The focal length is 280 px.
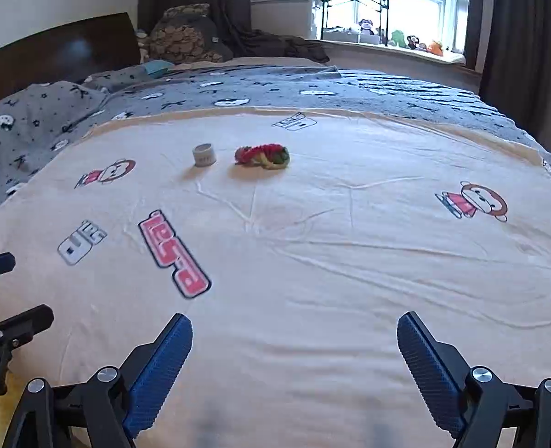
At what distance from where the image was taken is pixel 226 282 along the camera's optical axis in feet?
0.77

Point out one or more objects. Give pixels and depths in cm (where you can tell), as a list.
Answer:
- wrapper (263,154): 38.0 cm
- roll (204,154): 40.0 cm
- dark wooden headboard (17,64)

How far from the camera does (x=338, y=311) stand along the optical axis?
20.5 cm

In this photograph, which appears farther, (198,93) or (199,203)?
(198,93)

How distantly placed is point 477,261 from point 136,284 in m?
0.33

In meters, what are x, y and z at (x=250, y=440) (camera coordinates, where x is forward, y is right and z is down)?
(0.134, -0.017, 0.130)

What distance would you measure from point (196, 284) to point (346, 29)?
1846 millimetres

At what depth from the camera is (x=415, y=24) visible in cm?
167.6

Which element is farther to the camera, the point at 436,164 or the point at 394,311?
the point at 436,164

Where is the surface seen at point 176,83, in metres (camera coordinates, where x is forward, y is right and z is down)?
(1.003, -0.407, -0.573)

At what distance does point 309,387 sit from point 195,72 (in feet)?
4.60

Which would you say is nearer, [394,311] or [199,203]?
[394,311]

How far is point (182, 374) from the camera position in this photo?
170 millimetres

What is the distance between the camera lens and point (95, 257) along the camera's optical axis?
26.7 centimetres

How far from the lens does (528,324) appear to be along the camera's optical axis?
16.4 centimetres

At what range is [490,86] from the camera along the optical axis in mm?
1093

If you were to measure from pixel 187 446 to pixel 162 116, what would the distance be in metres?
0.69

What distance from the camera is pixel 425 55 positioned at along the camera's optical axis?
1.27m
